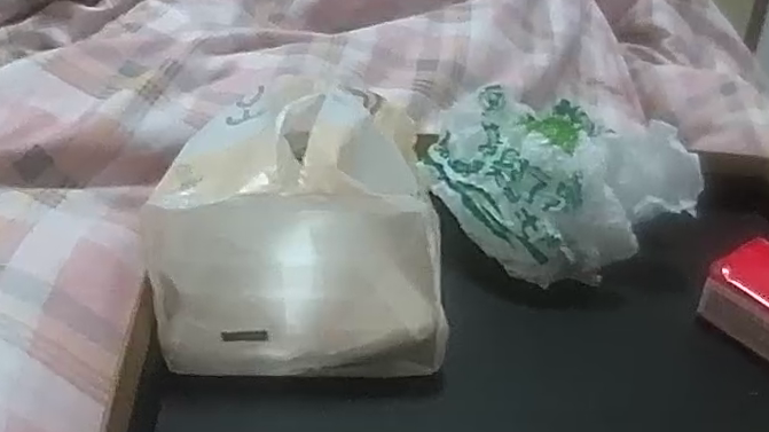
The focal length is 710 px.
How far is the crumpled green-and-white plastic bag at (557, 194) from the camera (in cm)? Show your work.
Physical span ≈ 6.8 cm
Opposite edges: (537, 284), (578, 106)
Apparent span = √((578 − 537)² + (284 − 106)²) = 183 px
Depth = focal length × physical span ÷ apparent span = 710 × 6.8 ÷ 183 = 26.4 cm
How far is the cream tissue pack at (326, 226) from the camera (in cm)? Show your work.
Physical span ≈ 8.3 cm
Opposite edges: (144, 226), (438, 226)
Apparent span = 438 − 144 = 294 px
Depth = focal length × physical span ÷ apparent span = 710 × 8.3 ÷ 294 = 20.0 cm
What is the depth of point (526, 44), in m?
0.49
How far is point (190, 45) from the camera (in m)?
0.35
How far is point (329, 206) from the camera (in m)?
0.19
